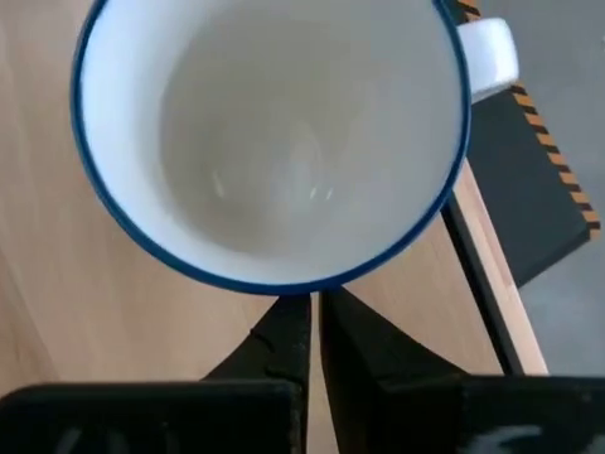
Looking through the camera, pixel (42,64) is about 17.6 centimetres away.
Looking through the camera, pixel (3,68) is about 17.4 centimetres away.
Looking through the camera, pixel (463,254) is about 22.8 centimetres away.
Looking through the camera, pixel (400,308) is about 20.2 centimetres away.
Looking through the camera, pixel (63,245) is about 17.9 centimetres away.
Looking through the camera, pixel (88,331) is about 18.1 centimetres away.
